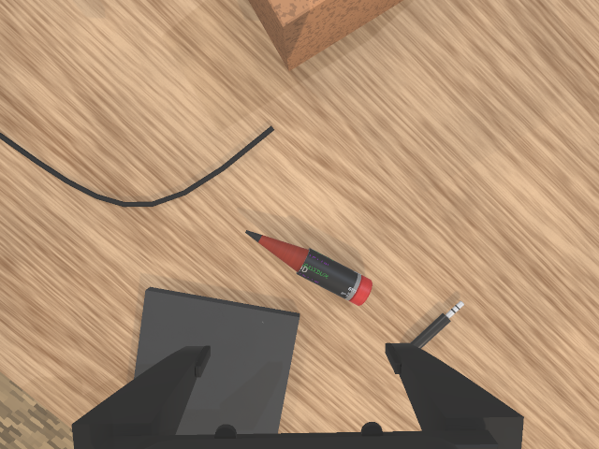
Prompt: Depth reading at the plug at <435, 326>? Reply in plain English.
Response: The depth of the plug at <435, 326> is 9.8 inches.

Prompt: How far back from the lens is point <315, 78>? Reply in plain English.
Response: In this image, the depth of point <315, 78> is roughly 9.3 inches.

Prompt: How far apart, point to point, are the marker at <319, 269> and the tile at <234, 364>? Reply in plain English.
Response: The estimated distance from the tile at <234, 364> to the marker at <319, 269> is 3.4 inches.

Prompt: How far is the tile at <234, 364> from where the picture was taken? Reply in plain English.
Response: The distance between the lens and the tile at <234, 364> is 10.0 inches.

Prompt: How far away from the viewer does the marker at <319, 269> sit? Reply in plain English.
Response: The z-distance from the camera to the marker at <319, 269> is 9.2 inches.

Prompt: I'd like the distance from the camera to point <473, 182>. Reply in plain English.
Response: Point <473, 182> has a depth from the camera of 9.6 inches.

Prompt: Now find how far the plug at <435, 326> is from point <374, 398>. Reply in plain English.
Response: The distance separating point <374, 398> and the plug at <435, 326> is roughly 2.6 inches.

